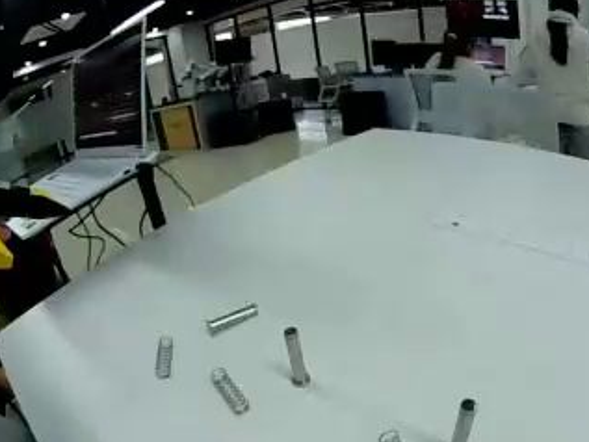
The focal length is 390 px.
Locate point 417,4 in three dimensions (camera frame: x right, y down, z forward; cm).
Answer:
(172.9, -331.3, 502.8)

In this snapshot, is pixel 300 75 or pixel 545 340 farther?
pixel 300 75

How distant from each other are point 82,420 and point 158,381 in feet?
0.297

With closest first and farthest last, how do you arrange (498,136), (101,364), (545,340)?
(545,340) < (101,364) < (498,136)

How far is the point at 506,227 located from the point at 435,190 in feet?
0.610

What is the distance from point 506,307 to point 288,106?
17.846 feet

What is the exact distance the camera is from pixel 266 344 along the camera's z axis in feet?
1.235

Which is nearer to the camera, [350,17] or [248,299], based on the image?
[248,299]

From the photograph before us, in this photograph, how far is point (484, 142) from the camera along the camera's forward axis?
101.6cm

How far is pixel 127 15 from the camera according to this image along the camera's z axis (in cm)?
543.1

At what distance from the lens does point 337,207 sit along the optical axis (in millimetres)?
678

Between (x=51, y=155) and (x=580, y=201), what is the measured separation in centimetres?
635.0

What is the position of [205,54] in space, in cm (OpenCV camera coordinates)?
(-143.4, -280.0, 599.3)

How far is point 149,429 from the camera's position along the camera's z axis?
29.2 centimetres

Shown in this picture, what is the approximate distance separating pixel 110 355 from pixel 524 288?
48.4cm

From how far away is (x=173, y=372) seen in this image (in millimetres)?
358

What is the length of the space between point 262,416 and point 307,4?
6.440 m

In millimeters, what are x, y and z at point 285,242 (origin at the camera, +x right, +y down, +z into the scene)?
(-14, 31, 583)

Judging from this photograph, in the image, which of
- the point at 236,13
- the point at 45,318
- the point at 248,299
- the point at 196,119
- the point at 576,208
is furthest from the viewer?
the point at 236,13

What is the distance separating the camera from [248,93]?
210.41 inches

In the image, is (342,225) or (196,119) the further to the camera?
(196,119)

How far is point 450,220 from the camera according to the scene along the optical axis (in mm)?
575

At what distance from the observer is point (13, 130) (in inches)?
189.37
